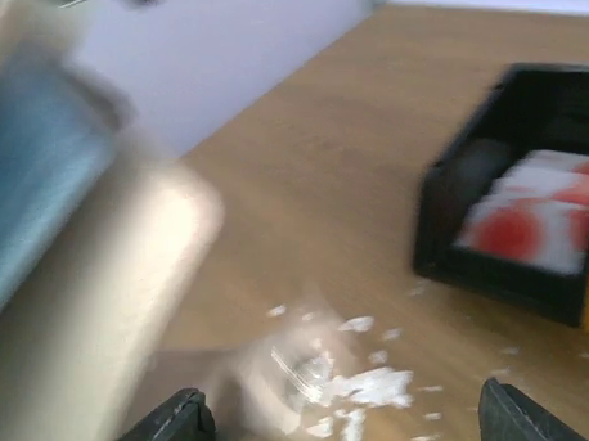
Q1. Horizontal alignment with the black bin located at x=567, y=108 requires moving which way, left or right?
A1. My answer: right.

Q2. camera to the black bin distance pls
A2. Looks like 38.1 centimeters.

